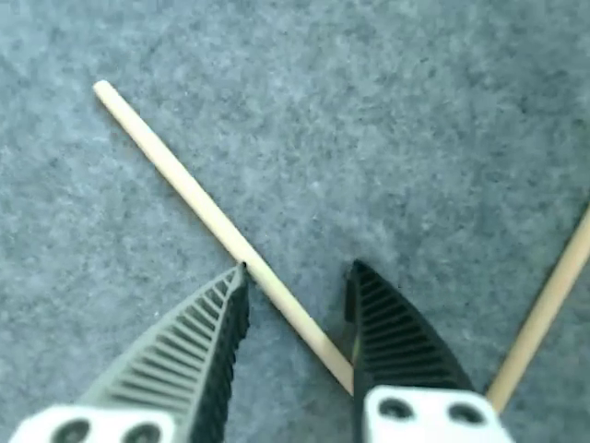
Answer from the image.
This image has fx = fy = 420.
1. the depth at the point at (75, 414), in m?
about 0.075 m
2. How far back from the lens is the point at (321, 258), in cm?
about 14.7 cm
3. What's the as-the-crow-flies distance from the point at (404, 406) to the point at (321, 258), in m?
about 0.074 m
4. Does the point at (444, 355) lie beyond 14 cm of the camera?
no
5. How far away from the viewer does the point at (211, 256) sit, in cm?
about 14.7 cm
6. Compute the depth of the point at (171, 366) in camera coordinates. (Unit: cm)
about 8.8 cm
